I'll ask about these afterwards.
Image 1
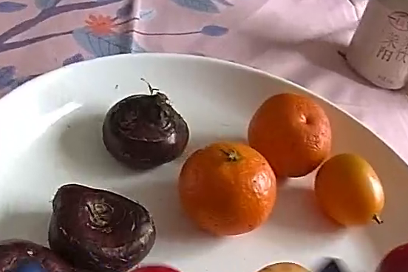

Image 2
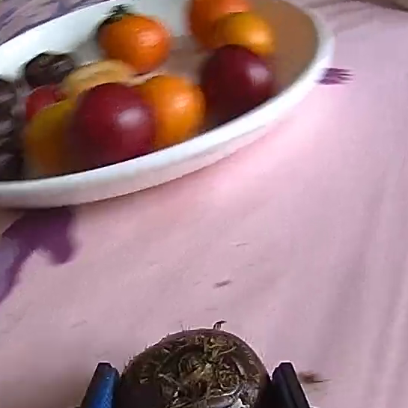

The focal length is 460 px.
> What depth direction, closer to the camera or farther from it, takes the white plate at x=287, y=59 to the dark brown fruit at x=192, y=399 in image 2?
closer
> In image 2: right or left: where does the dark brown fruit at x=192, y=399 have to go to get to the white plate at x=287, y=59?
right
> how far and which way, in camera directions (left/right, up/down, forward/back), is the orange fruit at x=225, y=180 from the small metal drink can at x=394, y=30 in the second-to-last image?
left by 0.160m, down by 0.113m, back by 0.145m
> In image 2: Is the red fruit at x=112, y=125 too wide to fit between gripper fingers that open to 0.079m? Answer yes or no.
no
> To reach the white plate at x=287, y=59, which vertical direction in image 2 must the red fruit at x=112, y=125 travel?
up
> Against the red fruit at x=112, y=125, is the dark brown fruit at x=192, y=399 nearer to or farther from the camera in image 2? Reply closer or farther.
closer
